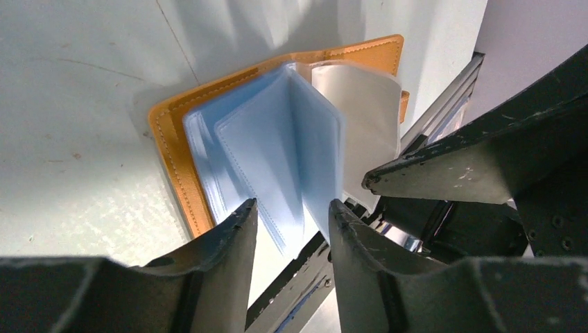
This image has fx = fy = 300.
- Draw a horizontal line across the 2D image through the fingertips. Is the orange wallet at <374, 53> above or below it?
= above
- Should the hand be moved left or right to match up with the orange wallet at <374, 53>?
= right
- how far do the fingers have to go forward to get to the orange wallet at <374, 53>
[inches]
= 5.1
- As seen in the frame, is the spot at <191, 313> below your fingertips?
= yes
